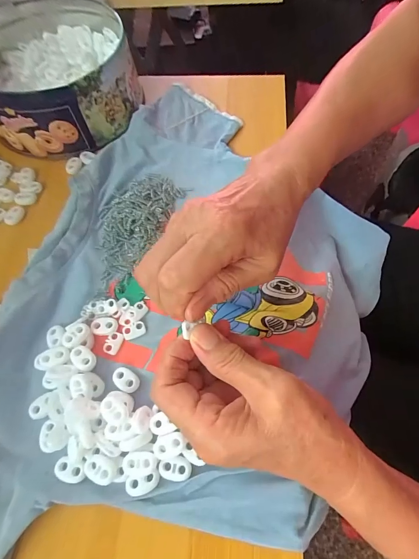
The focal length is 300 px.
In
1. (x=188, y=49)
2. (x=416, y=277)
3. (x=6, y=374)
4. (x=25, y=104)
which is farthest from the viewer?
(x=188, y=49)

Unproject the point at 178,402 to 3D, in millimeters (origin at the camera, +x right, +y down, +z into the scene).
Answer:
(-17, 69, 168)

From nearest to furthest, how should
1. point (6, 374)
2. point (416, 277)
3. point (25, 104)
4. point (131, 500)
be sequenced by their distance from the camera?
point (131, 500)
point (6, 374)
point (25, 104)
point (416, 277)

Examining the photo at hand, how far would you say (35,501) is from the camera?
0.200m

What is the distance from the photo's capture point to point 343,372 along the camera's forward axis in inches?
9.91

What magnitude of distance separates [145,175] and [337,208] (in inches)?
8.44

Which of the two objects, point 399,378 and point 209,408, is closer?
point 209,408

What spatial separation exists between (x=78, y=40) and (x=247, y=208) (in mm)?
372

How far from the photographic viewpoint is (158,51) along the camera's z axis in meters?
1.013

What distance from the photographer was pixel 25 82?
15.25 inches

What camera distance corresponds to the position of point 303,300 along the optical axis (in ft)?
0.844

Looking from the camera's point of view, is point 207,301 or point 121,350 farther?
point 121,350

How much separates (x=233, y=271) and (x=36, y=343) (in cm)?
18.1

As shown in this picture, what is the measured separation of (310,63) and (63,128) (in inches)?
26.83

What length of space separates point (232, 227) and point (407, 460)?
32.0cm

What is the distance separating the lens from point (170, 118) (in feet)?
1.258

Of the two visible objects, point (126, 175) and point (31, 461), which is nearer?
point (31, 461)

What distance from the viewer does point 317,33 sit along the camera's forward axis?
2.219 ft

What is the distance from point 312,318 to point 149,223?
17.7 cm

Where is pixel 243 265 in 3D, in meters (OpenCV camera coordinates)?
(0.023, -0.008, 0.195)

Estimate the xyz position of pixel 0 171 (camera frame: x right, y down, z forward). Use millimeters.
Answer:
(-232, -118, 361)

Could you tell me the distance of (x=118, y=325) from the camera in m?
0.263

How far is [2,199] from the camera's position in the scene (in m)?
0.342
